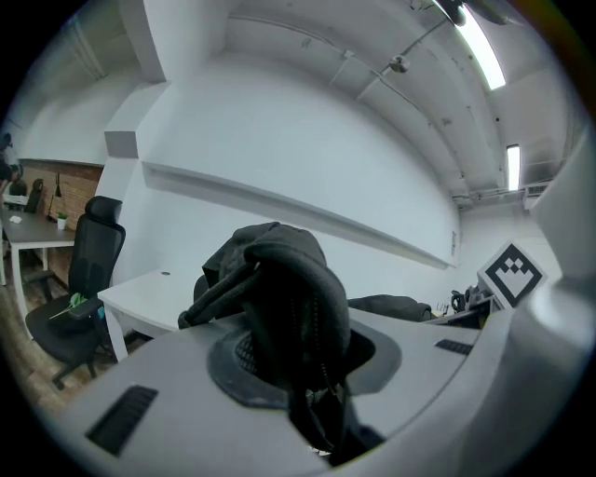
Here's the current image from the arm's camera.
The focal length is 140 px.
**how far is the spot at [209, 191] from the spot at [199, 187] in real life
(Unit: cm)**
My estimate is 7.2 centimetres.

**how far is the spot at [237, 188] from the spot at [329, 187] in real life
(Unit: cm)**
My estimate is 62.9 centimetres.

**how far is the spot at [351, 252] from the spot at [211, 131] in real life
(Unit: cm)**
My estimate is 140.9 centimetres.

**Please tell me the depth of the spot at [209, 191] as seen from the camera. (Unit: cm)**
Its depth is about 81.2 centimetres.

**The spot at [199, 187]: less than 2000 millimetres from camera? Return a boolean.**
True

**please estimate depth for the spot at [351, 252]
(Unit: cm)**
119.3 centimetres from the camera.

